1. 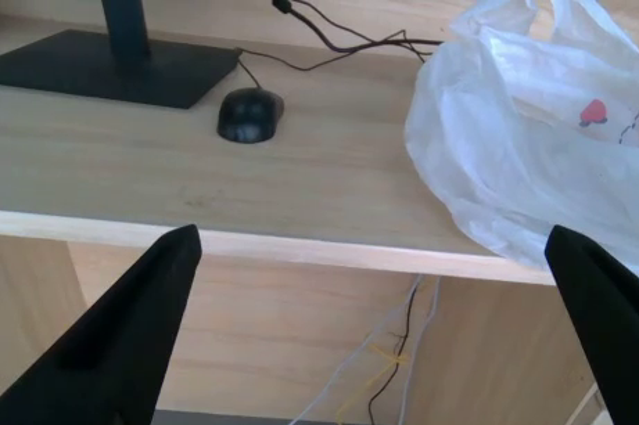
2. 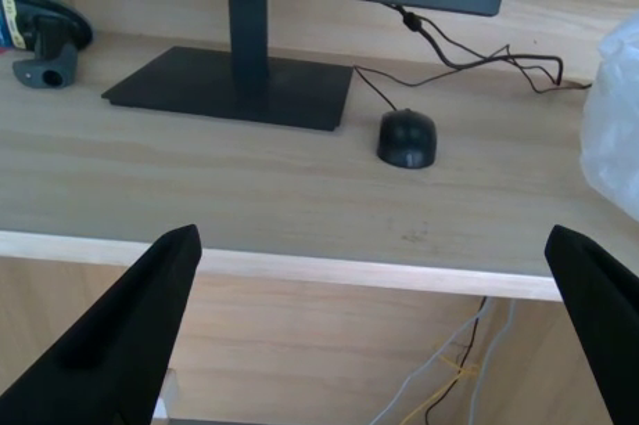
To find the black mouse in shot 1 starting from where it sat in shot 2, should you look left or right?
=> left
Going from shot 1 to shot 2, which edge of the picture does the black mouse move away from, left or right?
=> left
